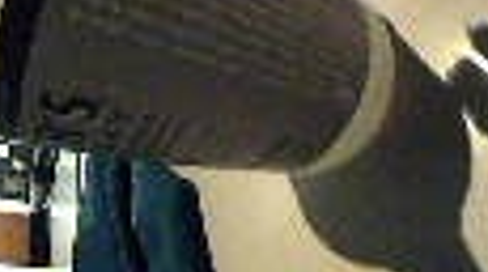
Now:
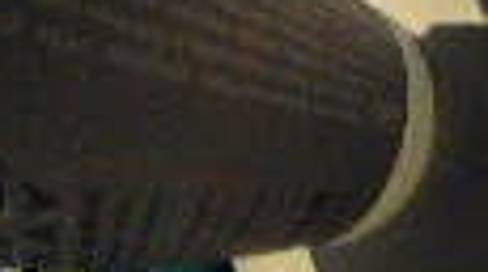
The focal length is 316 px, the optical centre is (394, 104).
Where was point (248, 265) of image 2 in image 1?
[207, 184]
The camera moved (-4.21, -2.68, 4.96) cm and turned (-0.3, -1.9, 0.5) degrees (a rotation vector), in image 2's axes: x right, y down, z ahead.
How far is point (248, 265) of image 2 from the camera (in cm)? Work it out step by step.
Same point in image 1: (207, 184)
Lens distortion: too large to triangulate
Estimated depth ≈ 13.4 cm
